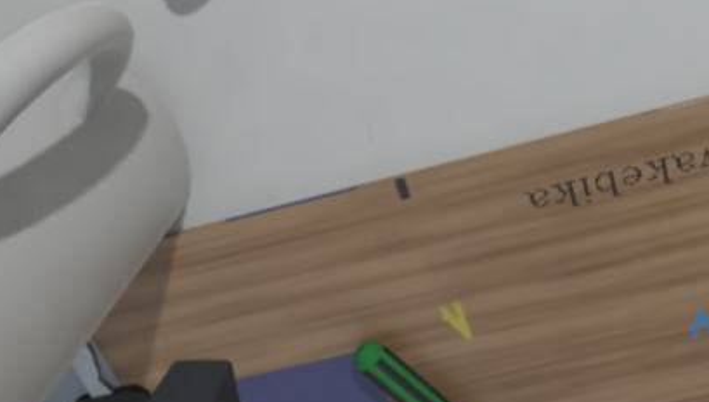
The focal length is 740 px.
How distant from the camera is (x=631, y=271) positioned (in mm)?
224

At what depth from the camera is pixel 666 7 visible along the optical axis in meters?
0.188

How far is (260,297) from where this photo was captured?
0.806 feet

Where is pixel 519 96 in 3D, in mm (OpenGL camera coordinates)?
(47, 30, -206)

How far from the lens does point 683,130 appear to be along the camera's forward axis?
0.201 m

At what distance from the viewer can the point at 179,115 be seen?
8.77 inches

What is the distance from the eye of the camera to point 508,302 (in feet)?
0.771

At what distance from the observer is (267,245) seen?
23.6 centimetres

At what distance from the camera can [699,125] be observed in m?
0.199

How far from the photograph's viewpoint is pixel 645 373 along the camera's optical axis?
0.792 feet

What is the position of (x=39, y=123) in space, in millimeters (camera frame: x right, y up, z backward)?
(-69, 17, -178)

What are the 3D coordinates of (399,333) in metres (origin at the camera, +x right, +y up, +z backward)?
(0.016, -0.043, -0.246)
